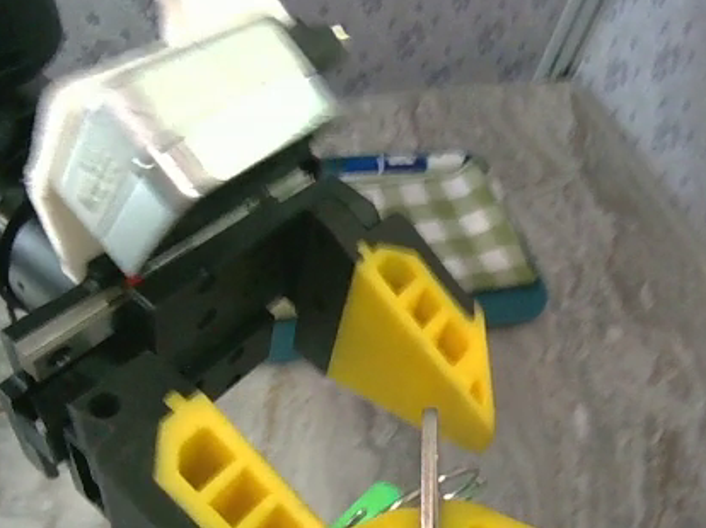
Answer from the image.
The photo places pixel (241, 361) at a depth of two hundred nine millimetres.
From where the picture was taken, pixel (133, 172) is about one hundred fourteen millimetres away.
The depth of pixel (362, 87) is eight hundred fifty millimetres.
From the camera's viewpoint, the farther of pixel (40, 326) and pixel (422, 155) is pixel (422, 155).
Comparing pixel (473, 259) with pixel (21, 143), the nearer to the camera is pixel (21, 143).
